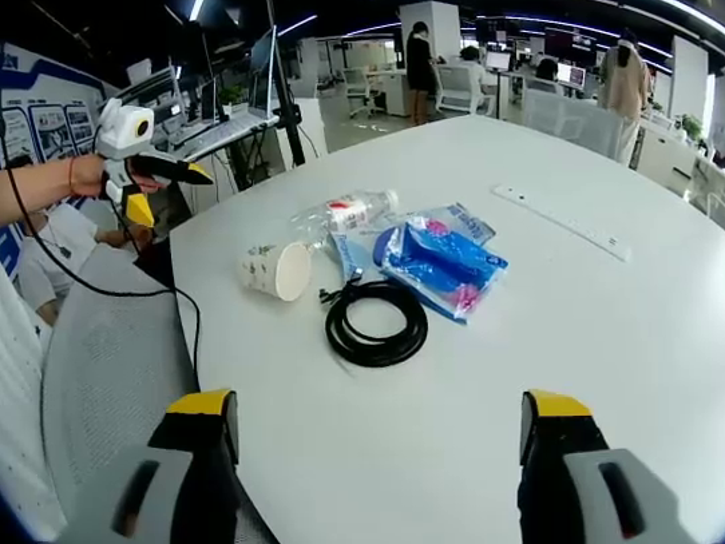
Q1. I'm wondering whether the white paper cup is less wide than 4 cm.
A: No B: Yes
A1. A: No

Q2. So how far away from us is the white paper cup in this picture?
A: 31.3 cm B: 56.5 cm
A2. A: 31.3 cm

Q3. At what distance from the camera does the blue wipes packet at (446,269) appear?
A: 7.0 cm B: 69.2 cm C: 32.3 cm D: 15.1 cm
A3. C: 32.3 cm

